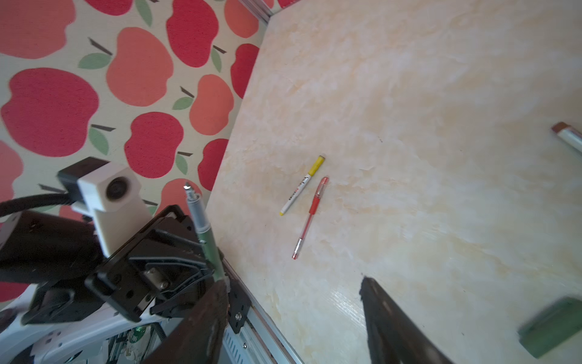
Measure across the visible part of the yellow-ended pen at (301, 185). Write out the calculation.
Physical size ≈ 14.2 cm
Edge pixels: (280, 215), (323, 156)
Size in the image = √((323 − 280)² + (215 − 156)²) = 73 px
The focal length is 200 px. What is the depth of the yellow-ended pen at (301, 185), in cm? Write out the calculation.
Depth = focal length × physical size / size in the image = 200 × 14.2 / 73 = 38.9 cm
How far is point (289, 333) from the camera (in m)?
0.34
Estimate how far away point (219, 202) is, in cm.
62.9
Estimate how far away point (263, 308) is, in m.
0.40
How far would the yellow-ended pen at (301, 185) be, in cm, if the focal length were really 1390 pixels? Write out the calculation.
Depth = focal length × physical size / size in the image = 1390 × 14.2 / 73 = 270.4 cm
